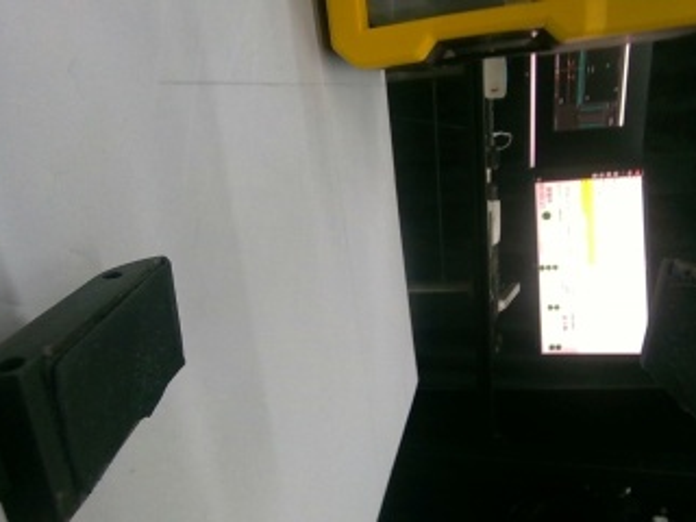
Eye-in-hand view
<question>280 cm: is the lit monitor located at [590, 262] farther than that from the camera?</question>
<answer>No</answer>
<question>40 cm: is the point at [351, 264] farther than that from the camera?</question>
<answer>No</answer>
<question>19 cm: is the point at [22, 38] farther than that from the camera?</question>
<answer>No</answer>
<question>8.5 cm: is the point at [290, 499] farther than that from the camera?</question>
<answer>Yes</answer>
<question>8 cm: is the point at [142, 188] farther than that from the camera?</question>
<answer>Yes</answer>
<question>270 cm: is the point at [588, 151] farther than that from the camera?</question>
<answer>No</answer>
